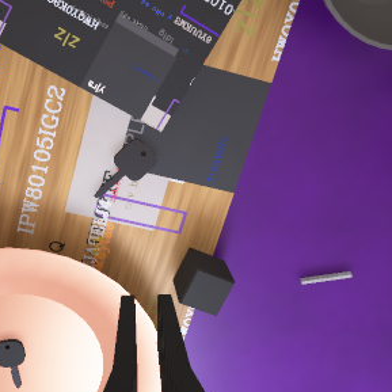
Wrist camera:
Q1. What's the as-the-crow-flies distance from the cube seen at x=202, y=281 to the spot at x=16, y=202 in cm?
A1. around 15.3 cm

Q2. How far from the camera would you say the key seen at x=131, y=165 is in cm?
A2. around 30.2 cm

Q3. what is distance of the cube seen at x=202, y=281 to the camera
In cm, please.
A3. around 32.0 cm

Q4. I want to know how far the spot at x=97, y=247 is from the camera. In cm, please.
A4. around 32.7 cm

